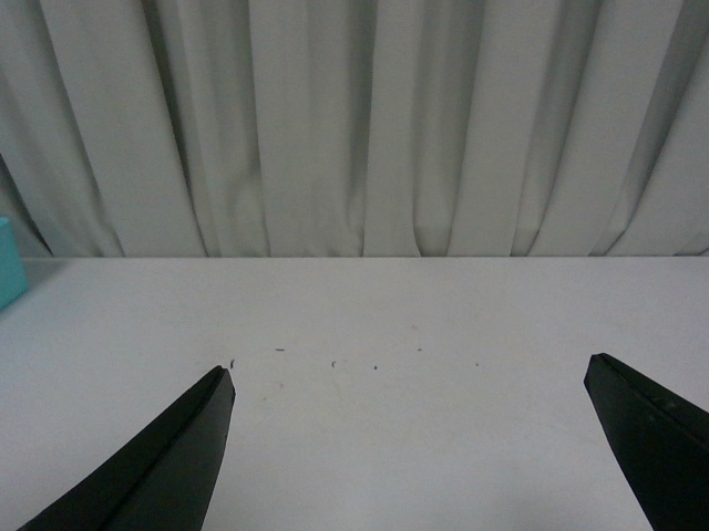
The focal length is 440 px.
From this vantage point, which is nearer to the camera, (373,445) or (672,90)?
(373,445)

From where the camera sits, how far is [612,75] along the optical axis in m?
0.509

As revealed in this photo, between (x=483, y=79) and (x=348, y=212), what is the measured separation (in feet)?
0.795

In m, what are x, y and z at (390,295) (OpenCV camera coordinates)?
(0.050, 0.036, 0.630)

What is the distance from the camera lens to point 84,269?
703 millimetres

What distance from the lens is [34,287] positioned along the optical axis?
0.660m

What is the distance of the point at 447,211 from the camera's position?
0.631 meters

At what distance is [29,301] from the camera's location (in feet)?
2.048

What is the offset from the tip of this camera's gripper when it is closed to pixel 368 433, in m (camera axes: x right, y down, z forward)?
(0.004, 0.128, 0.307)

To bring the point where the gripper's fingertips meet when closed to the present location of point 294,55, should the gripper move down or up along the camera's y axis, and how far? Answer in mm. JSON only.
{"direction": "up", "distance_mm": 268}

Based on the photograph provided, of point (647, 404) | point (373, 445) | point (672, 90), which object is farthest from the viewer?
point (672, 90)

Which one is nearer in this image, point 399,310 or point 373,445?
point 373,445

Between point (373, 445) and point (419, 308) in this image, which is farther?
point (419, 308)

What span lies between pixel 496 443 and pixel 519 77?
406mm

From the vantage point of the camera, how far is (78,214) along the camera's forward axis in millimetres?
631

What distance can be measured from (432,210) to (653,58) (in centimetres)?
30.8

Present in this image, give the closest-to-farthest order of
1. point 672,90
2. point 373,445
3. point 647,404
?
point 647,404
point 373,445
point 672,90

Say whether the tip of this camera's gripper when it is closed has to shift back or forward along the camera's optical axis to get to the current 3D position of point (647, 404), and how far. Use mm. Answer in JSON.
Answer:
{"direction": "back", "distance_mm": 21}

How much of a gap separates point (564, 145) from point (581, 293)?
0.217 meters

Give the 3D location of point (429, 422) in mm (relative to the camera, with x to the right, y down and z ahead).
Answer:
(71, 144, 418)

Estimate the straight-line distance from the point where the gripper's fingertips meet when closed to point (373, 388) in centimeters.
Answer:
36.8

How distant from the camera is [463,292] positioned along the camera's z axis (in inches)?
25.08

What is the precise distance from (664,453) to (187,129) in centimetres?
60.5

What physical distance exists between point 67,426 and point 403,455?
12.59 inches

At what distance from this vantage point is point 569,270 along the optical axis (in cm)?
69.6

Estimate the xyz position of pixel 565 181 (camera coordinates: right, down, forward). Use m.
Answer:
(0.283, -0.120, 0.590)

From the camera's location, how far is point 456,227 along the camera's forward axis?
62.1 cm
